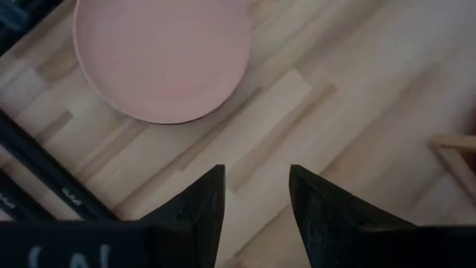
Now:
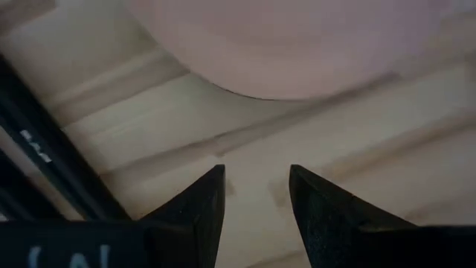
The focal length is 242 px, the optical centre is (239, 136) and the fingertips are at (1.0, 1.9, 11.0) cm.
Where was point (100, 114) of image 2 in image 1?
[105, 168]
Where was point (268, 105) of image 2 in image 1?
[198, 129]
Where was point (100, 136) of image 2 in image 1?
[107, 183]
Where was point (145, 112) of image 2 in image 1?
[130, 158]
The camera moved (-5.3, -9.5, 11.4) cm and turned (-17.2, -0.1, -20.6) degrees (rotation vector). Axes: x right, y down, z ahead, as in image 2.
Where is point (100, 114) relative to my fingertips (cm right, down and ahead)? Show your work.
Same point in image 1: (105, 168)
Lens distortion: small
Corrected for the turn = (105, 168) rotated by (17.2, 0.1, 20.6) degrees = (111, 45)
Parallax in y = 45 - 114 = -69 px
Pixels from centre = 45 - 136 = -91 px
Depth = (focal length * move down - pixels from centre * move ahead) / parallax = (242 * (-9.5) - (-91) * 11.4) / (-69) = (-2299 - (-1037.4)) / (-69) = -1261.6 / (-69) = 18.3 cm
Right of the camera = (x - centre x) * depth / focal length = (100 - 239) * 18.3 / 242 = -10.5 cm
Down from the camera = (y - centre y) * depth / focal length = (114 - 136) * 18.3 / 242 = -1.7 cm
From the fingertips = (right, down, depth) - fingertips = (-10.5, -1.7, 18.3) - (1.0, 1.9, 11.0) = (-11.5, -3.6, 7.3) cm
Is that point where the fingertips would close? no
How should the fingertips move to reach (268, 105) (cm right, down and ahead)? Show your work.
Same point in image 1: (198, 129)
Lens distortion: small
Corrected for the turn = (198, 129) rotated by (17.2, 0.1, 20.6) degrees = (215, 40)
Parallax in y = 40 - 105 = -65 px
Pixels from centre = 40 - 136 = -96 px
Depth = (focal length * move down - pixels from centre * move ahead) / parallax = (242 * (-9.5) - (-96) * 11.4) / (-65) = (-2299 - (-1094.4)) / (-65) = -1204.6 / (-65) = 18.5 cm
Right of the camera = (x - centre x) * depth / focal length = (268 - 239) * 18.5 / 242 = 2.2 cm
Down from the camera = (y - centre y) * depth / focal length = (105 - 136) * 18.5 / 242 = -2.4 cm
From the fingertips = (right, down, depth) - fingertips = (2.2, -2.4, 18.5) - (1.0, 1.9, 11.0) = (1.2, -4.3, 7.5) cm
Is that point where the fingertips would close? no
